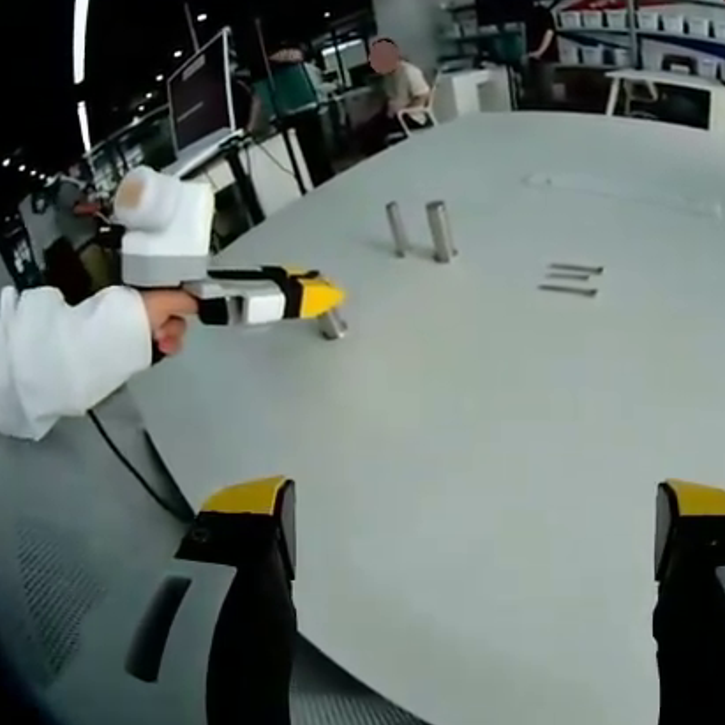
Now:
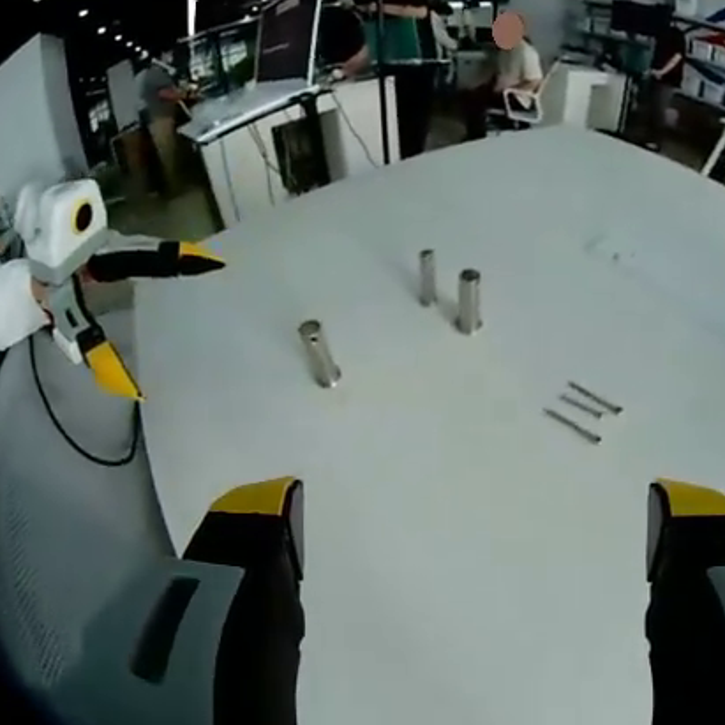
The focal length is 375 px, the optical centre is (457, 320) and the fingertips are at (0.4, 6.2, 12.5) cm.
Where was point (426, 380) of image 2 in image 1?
[426, 301]
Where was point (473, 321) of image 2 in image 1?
[449, 249]
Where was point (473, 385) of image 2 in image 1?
[469, 291]
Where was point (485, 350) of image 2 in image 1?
[467, 269]
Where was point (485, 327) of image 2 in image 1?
[461, 254]
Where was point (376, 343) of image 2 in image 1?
[370, 295]
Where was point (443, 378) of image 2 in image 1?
[440, 295]
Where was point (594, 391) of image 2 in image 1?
[574, 264]
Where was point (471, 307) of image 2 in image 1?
[444, 234]
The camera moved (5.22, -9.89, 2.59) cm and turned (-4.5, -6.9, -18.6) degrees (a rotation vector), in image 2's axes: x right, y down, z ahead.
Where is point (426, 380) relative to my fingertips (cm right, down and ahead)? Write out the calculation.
Same point in image 1: (426, 301)
Lens distortion: small
Without the rotation = (426, 301) rotated by (4.5, 6.9, 18.6) degrees = (483, 270)
Parallax in y = 270 - 380 = -110 px
Pixels from centre = 270 - 320 = -50 px
Depth = (focal length × move down - pixels from centre × move ahead) / parallax = (375 × (-9.89) - (-50) × 2.59) / (-110) = (-3708.75 - (-129.5)) / (-110) = -3579.25 / (-110) = 32.5 cm
Right of the camera ≈ -2.8 cm
Down from the camera ≈ 5.3 cm
From the fingertips = (right, down, depth) - fingertips = (-2.8, 5.3, 32.5) - (0.4, 6.2, 12.5) = (-3.2, -0.9, 20.0) cm
If I closed now, would that point be between the fingertips? no
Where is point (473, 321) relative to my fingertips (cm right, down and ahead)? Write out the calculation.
Same point in image 1: (449, 249)
Lens distortion: small
Without the rotation = (449, 249) rotated by (4.5, 6.9, 18.6) degrees = (522, 226)
Parallax in y = 226 - 321 = -95 px
Pixels from centre = 226 - 320 = -94 px
Depth = (focal length × move down - pixels from centre × move ahead) / parallax = (375 × (-9.89) - (-94) × 2.59) / (-95) = (-3708.75 - (-243.46)) / (-95) = -3465.29 / (-95) = 36.5 cm
Right of the camera = (x - centre x) × depth / focal length = (473 - 457) × 36.5 / 375 = 1.6 cm
Down from the camera = (y - centre y) × depth / focal length = (321 - 320) × 36.5 / 375 = 0.1 cm
From the fingertips = (right, down, depth) - fingertips = (1.6, 0.1, 36.5) - (0.4, 6.2, 12.5) = (1.2, -6.1, 24.0) cm
If I closed now, would that point be between the fingertips? no
